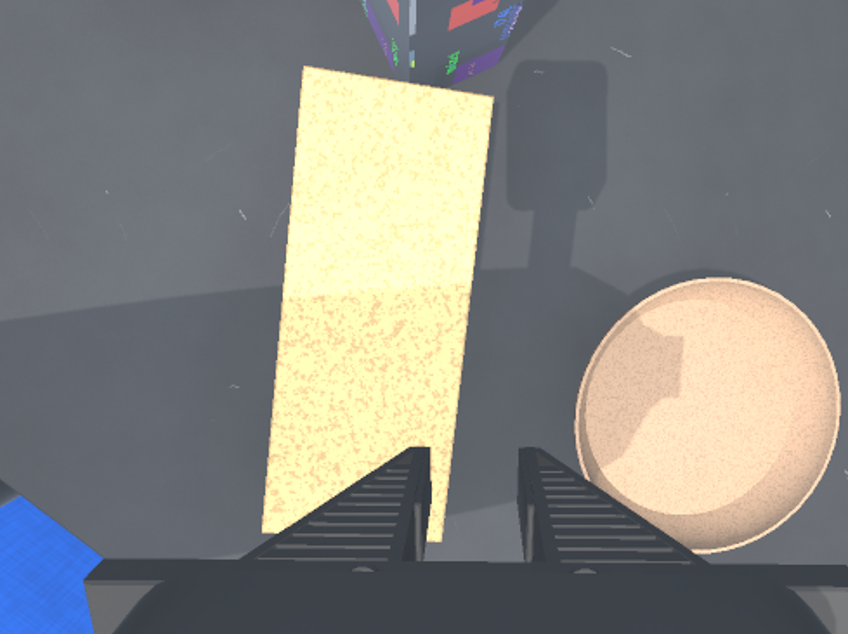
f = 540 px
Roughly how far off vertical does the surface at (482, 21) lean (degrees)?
0

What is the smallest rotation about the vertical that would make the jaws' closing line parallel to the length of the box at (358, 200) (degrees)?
84

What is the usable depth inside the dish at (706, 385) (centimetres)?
1.5

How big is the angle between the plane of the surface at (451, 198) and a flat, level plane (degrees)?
0

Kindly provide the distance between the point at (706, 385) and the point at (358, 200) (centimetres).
16.1

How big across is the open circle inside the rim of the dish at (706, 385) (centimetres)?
10.9

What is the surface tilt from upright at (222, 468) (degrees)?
90

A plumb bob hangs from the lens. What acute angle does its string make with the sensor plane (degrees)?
85

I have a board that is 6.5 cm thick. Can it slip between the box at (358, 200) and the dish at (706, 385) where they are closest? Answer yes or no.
No.

